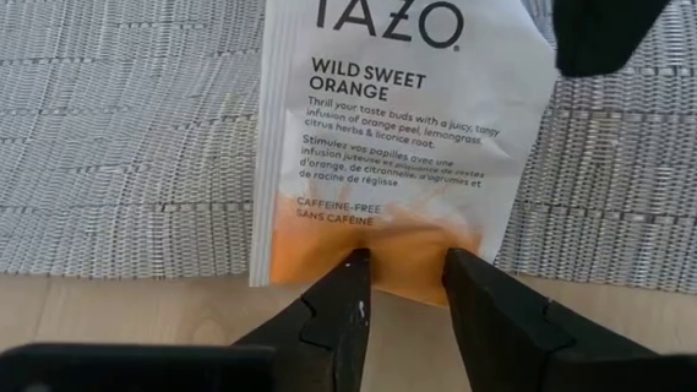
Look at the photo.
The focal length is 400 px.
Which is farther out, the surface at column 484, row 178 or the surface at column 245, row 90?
The surface at column 245, row 90.

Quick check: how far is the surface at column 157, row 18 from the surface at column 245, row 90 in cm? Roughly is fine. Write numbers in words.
Four centimetres.

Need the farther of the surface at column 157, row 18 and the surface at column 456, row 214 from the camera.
The surface at column 157, row 18.

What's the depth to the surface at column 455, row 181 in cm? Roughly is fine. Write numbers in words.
Ten centimetres.

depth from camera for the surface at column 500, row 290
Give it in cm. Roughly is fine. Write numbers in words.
Eight centimetres.

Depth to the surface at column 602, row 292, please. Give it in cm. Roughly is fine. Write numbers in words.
Nine centimetres.

